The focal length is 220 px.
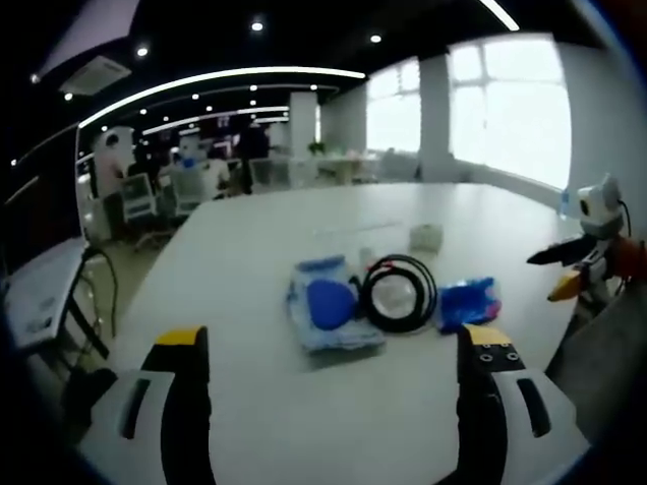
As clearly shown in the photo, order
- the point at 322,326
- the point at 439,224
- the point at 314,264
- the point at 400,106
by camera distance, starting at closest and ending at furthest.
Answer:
the point at 322,326 → the point at 314,264 → the point at 439,224 → the point at 400,106

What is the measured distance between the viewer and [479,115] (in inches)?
68.38

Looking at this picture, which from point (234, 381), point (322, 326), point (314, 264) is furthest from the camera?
point (314, 264)

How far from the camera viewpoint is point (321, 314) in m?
0.295

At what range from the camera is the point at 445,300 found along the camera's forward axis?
26.9 cm

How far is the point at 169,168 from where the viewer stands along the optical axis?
243.6cm

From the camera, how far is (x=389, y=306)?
298 millimetres

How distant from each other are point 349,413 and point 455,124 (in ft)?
10.282

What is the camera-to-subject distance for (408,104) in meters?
2.899

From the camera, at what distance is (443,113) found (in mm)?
2259

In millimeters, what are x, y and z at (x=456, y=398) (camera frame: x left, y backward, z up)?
(-146, -159, -176)

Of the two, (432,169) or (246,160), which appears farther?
(246,160)

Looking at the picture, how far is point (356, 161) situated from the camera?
10.224 feet

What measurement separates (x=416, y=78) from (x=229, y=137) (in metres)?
3.105

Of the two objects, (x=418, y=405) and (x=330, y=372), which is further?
(x=330, y=372)

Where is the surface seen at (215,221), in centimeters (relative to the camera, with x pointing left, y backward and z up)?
(38.7, -70.1, 7.4)

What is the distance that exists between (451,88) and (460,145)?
2.758ft

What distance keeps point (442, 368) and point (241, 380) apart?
0.240m

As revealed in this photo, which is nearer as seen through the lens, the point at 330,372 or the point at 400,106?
the point at 330,372

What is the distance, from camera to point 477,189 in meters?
1.281

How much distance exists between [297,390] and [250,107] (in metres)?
6.748

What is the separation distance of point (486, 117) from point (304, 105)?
462.9cm

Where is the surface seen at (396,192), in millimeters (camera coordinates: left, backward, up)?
(-374, -1049, 256)
